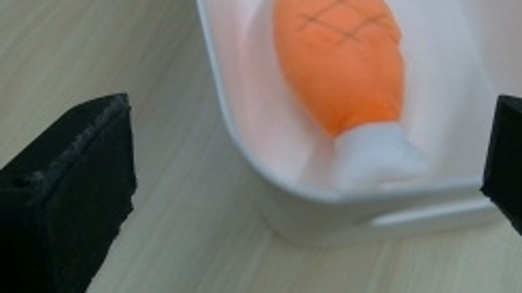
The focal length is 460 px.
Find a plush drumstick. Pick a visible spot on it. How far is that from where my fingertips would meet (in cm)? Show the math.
Where the fingertips would meet: pixel (308, 122), depth: about 11.4 cm
Plush drumstick: pixel (336, 32), depth: about 26.4 cm
Forward = object depth - fingertip depth = 26.4 - 11.4 = 15.0 cm
Right of the fingertips: about 2.8 cm
Down from the fingertips: about -4.1 cm
Distance = sqrt(forward^2 + right^2 + down^2) = sqrt(15.0^2 + 2.8^2 + (-4.1)^2) = 15.8 cm
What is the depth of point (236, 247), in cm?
26.7
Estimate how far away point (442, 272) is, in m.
0.258
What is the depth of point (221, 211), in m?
0.276
